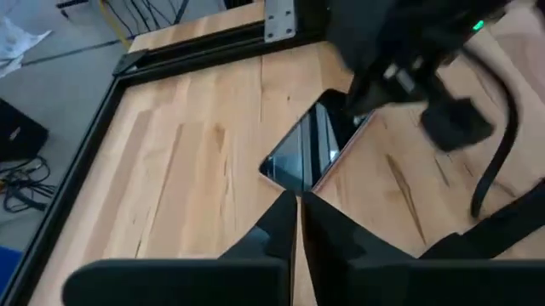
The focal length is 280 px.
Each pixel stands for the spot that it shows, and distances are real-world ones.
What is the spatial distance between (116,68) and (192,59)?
0.16 meters

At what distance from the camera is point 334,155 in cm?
31.7

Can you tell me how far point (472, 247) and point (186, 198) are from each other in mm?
296

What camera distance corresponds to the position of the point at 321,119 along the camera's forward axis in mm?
352

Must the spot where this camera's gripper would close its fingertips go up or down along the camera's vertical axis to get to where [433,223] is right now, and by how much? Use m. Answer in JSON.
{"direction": "down", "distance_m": 0.043}

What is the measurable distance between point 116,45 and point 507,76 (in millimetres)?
3055

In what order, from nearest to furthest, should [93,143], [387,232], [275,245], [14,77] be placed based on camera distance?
[275,245], [387,232], [93,143], [14,77]

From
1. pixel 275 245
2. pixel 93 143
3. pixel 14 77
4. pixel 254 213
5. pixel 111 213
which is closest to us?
pixel 275 245

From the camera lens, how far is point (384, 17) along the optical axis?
0.17 meters

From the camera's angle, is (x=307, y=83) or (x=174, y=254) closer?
(x=174, y=254)

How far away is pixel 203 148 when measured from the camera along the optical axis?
377mm

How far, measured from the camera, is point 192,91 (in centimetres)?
45.6

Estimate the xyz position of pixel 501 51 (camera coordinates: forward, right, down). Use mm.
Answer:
(339, 283, -130)

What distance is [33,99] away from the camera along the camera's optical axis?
2435mm

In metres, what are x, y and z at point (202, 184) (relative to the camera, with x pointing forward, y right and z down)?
(0.344, -0.090, 0.036)

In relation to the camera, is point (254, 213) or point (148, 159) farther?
point (148, 159)

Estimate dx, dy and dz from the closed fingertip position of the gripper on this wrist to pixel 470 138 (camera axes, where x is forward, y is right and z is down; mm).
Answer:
(75, 122, -31)

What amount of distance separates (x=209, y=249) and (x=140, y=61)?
0.40m

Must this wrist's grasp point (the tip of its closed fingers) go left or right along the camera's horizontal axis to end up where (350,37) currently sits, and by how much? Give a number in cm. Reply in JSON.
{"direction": "right", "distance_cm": 4.0}

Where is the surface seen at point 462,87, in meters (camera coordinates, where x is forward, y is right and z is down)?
(0.327, 0.225, -0.081)

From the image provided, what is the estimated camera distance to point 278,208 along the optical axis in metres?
0.09

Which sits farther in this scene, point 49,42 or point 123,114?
point 49,42

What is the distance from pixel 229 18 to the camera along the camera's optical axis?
0.55 meters

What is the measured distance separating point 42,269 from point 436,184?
1.510 ft

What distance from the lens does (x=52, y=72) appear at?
2.64m

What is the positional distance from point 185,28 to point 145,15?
8.262 ft

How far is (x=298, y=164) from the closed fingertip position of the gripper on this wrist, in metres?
0.21
